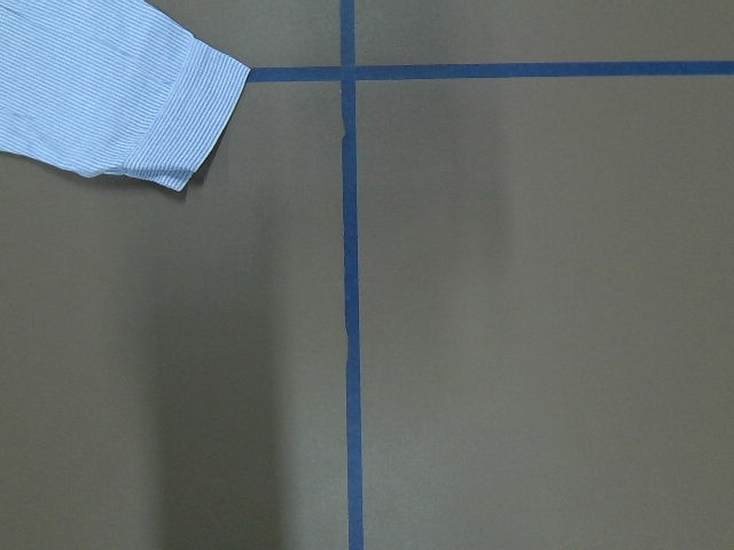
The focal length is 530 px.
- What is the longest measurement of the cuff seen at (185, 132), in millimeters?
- 101 mm
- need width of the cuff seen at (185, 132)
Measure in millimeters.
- 44 mm
